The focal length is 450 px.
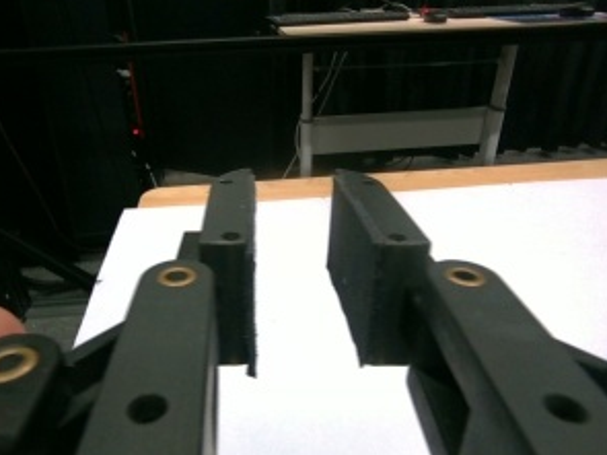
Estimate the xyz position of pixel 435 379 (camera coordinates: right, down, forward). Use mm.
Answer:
(23, 27, 81)

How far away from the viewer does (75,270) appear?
1336 millimetres

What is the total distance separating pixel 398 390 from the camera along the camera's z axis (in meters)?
0.247

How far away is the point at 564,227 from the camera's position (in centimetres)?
42.0

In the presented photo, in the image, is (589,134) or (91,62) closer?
(91,62)

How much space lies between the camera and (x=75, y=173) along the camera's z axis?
1.406 metres

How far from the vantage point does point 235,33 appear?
1.942 m

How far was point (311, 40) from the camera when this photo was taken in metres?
1.091

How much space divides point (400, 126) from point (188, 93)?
0.971 meters

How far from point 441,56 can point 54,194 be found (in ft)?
6.083

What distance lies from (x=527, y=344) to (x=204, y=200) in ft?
1.588

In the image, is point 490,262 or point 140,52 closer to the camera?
point 490,262

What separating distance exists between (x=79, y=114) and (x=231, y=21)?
0.885 meters

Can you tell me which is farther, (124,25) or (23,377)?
(124,25)

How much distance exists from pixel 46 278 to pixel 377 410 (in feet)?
5.536

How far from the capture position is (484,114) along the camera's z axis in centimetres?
194.4

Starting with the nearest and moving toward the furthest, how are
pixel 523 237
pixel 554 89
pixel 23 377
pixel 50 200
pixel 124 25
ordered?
pixel 23 377 < pixel 523 237 < pixel 50 200 < pixel 124 25 < pixel 554 89

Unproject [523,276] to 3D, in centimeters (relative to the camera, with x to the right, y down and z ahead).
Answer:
(16.3, 3.7, 34.9)

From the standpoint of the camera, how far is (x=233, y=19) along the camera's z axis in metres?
1.915

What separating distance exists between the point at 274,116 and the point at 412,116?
2.048ft

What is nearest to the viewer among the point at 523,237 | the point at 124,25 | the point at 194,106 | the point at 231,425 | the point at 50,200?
the point at 231,425

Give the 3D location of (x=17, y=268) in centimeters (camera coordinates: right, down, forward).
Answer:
(-93.9, 13.5, 138.0)

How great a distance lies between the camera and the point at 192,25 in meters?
1.925
